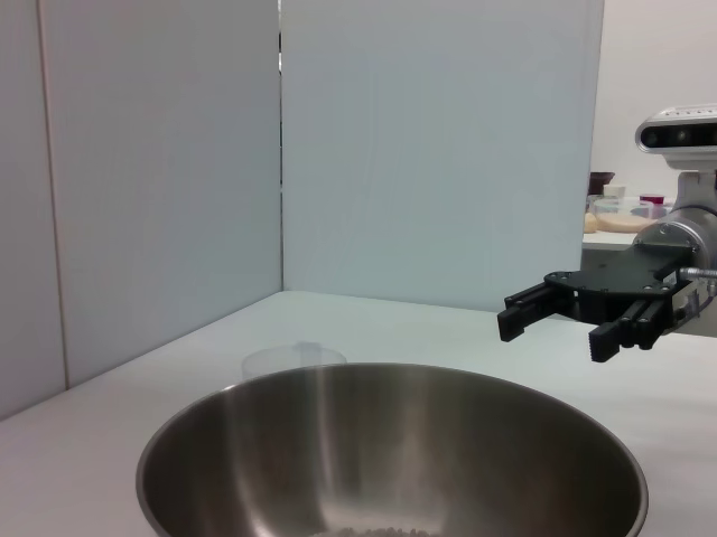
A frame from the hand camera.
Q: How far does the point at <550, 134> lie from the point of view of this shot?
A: Approx. 80.1 centimetres
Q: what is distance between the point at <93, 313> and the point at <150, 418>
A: Approx. 13.1 centimetres
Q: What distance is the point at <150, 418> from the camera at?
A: Approx. 55.1 centimetres
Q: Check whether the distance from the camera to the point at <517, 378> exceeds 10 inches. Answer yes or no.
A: Yes
